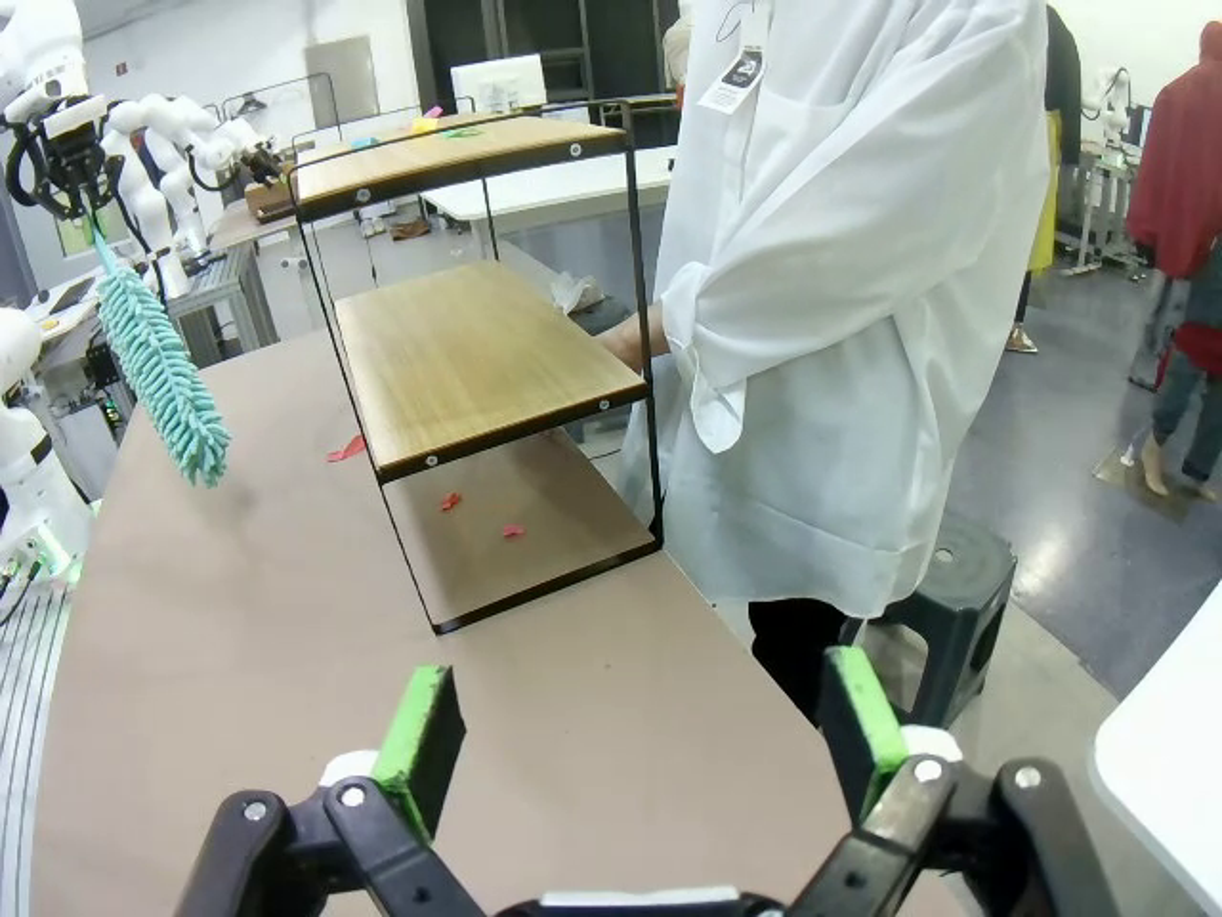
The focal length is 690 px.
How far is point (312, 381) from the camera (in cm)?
95.1
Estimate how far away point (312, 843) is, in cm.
8.9
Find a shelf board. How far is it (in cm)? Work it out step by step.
Location: (468, 363)
Edges: (353, 394), (573, 323)
Size in pixels = √((573 - 353)² + (394 - 323)²) = 231 px
Actual size ≈ 19.9 cm
Depth = focal length · actual size / size in pixels = 690 · 19.9 / 231 = 59.4 cm
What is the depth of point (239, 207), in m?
2.561
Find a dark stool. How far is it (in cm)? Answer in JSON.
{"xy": [957, 610], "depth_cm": 104.1}
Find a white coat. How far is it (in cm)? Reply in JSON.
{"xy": [850, 214], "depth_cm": 38.4}
